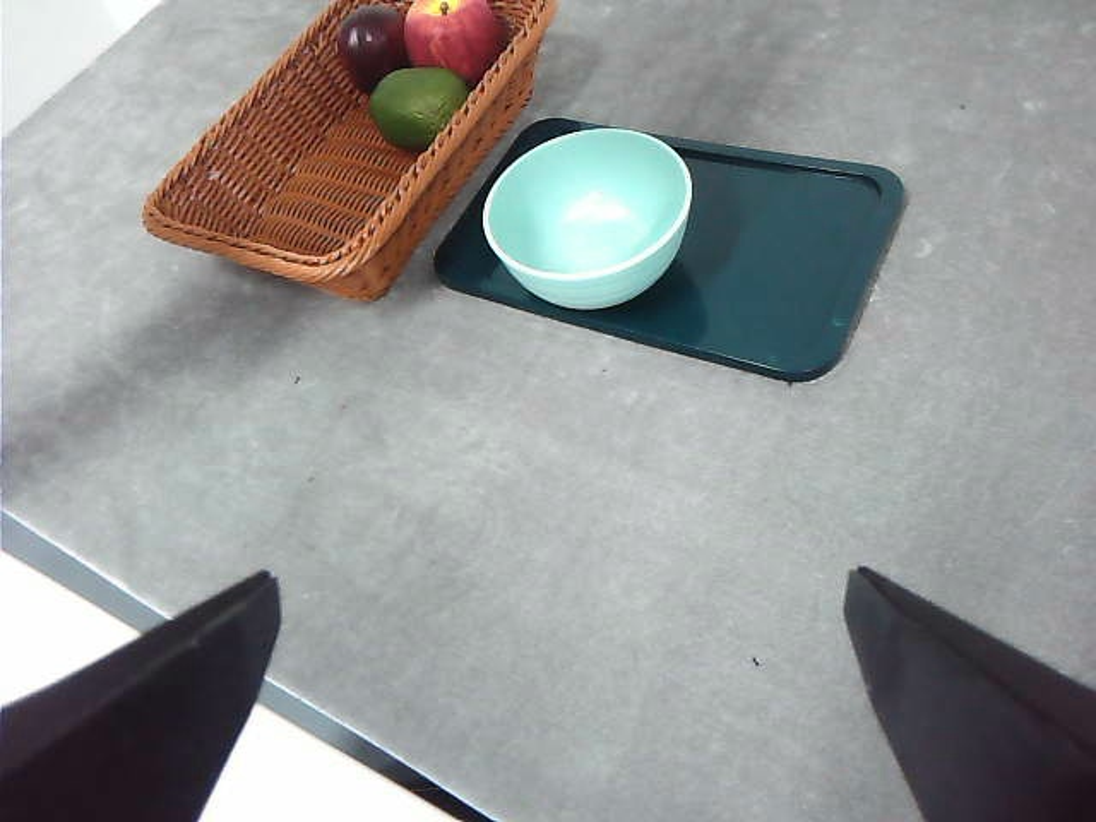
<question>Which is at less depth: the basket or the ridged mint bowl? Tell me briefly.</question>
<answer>the ridged mint bowl</answer>
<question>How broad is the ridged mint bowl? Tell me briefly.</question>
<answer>Roughly 4.7 inches.</answer>
